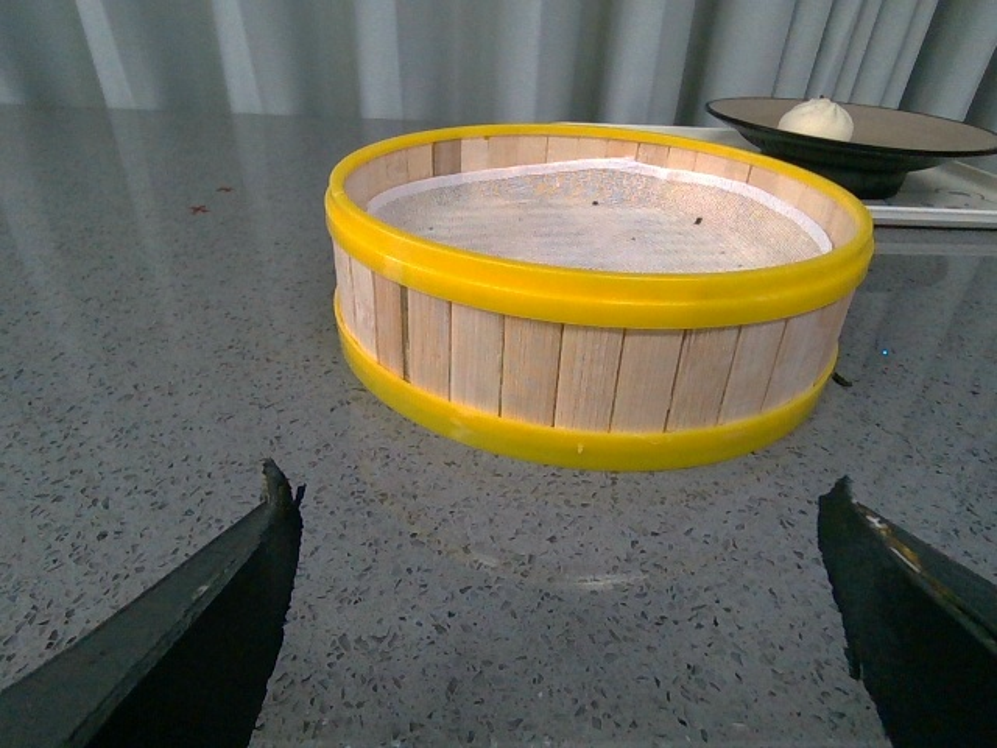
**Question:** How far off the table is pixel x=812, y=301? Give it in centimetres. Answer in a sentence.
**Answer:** Measured up from the table, pixel x=812, y=301 is at 5.5 centimetres.

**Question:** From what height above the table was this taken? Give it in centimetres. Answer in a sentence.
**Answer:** The camera is 13.1 centimetres above the table.

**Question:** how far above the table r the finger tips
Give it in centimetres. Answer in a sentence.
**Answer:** The tool tip's height over the table is 5.9 centimetres.

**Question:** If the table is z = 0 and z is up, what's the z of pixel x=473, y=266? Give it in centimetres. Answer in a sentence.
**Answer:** Measured up from the table, pixel x=473, y=266 is at 6.4 centimetres.

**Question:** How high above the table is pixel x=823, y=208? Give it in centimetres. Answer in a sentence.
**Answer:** Measured up from the table, pixel x=823, y=208 is at 5.7 centimetres.

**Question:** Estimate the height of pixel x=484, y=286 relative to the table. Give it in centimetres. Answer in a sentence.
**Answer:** Relative to the table, the height of pixel x=484, y=286 is 5.9 centimetres.

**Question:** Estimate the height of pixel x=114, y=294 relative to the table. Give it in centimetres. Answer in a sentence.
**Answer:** Relative to the table, the height of pixel x=114, y=294 is 0.0 centimetres.

